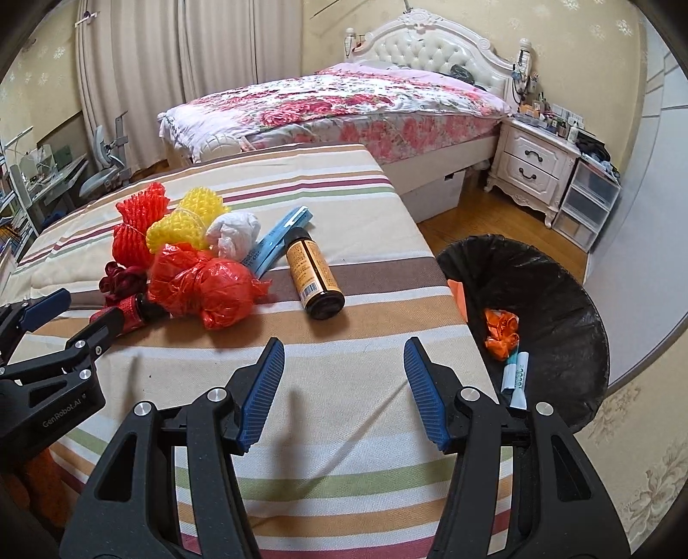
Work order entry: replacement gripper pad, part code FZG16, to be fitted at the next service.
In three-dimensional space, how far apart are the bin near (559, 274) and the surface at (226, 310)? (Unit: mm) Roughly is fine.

408 millimeters

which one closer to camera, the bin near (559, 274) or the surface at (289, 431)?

the surface at (289, 431)

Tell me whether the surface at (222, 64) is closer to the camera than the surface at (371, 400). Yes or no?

no

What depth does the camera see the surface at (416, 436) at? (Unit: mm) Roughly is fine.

110 millimeters

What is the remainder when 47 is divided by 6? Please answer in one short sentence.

The remainder is 5.

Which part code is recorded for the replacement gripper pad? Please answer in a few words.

Part code FZG16

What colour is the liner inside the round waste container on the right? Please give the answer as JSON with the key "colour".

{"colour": "black"}

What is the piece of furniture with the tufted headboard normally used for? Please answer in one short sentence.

It is normally used for sleeping.

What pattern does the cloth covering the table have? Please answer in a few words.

Multicoloured stripes

